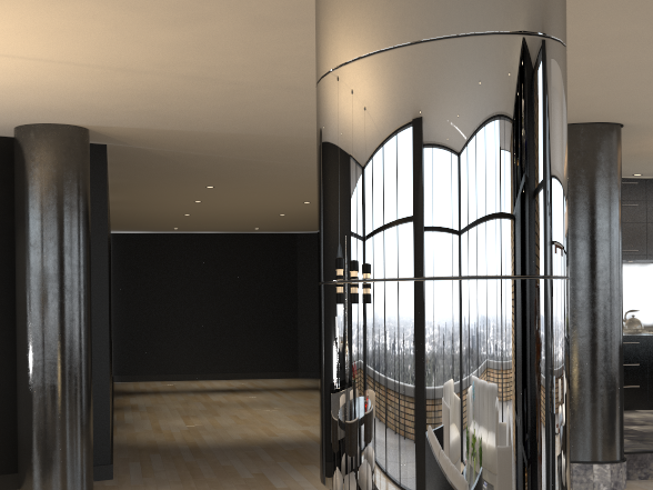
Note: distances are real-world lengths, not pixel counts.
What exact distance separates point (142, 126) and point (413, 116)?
16.3 ft

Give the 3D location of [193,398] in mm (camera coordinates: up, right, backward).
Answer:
(-2304, -1994, -14536)

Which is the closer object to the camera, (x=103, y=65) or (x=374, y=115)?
(x=374, y=115)

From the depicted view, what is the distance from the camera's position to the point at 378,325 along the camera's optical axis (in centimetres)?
257

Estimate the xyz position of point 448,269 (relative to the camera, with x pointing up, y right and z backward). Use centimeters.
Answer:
(-6, 30, -245)

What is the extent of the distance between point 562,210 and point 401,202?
1.32ft

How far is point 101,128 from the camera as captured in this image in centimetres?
725

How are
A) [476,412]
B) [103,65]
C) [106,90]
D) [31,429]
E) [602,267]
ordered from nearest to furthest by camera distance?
[476,412], [103,65], [106,90], [31,429], [602,267]

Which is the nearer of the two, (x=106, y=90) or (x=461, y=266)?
(x=461, y=266)

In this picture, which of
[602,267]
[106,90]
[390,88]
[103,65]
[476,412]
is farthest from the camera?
[602,267]

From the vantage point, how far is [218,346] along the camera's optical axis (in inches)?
709

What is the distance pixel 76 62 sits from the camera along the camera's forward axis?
17.4 feet

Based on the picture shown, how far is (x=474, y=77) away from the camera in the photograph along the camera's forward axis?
8.04ft

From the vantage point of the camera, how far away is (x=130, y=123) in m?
7.10

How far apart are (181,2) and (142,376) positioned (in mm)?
14067

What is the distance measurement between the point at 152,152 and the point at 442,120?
6279mm

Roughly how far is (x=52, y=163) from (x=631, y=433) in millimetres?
5547

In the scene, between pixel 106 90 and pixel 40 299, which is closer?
pixel 106 90

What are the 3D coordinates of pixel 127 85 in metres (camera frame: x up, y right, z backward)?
(0.95, -1.19, -5.86)

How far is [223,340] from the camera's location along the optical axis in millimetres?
18047

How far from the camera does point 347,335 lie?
8.78ft

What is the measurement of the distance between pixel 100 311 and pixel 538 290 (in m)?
5.91

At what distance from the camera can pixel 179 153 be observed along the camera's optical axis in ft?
28.1
